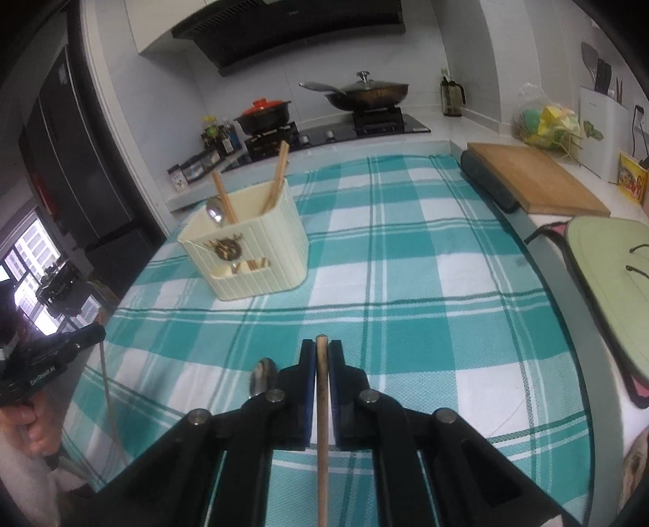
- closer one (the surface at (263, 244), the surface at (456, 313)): the surface at (456, 313)
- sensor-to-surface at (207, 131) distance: 0.967 m
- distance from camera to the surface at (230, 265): 0.322 m
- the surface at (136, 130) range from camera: 0.615 m
